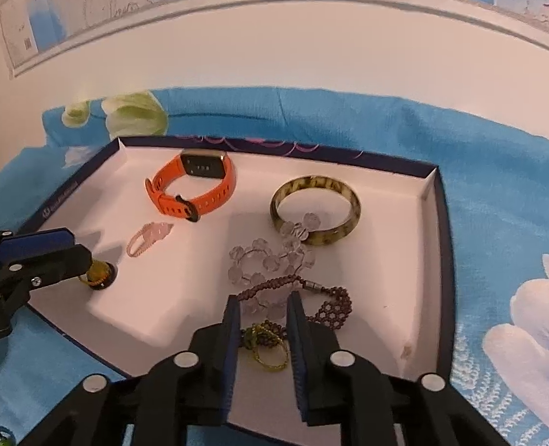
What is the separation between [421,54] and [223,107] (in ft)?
0.678

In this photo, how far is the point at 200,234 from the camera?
7.89 inches

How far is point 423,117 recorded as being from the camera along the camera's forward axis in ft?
0.778

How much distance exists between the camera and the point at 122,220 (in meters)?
0.219

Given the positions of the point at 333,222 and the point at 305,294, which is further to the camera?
the point at 333,222

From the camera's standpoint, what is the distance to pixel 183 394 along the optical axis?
6.4cm

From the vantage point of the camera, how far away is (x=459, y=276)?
15.8 cm

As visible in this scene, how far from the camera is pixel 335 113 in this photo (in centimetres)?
26.2

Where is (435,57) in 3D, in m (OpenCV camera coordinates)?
(0.146, -0.149, 0.211)

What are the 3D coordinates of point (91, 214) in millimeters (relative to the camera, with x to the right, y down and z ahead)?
(-162, -9, 229)

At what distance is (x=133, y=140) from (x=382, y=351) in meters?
0.281

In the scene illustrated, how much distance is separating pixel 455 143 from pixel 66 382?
34.9cm

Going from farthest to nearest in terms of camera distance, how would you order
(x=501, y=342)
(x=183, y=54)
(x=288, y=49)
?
(x=183, y=54), (x=288, y=49), (x=501, y=342)

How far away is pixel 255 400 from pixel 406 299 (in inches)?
3.83

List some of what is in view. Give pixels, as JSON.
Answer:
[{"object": "maroon beaded bracelet", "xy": [328, 302]}, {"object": "green beaded chain", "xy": [267, 345]}]

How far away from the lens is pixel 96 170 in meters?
0.255

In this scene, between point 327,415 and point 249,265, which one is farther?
point 249,265

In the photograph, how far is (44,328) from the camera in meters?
0.150
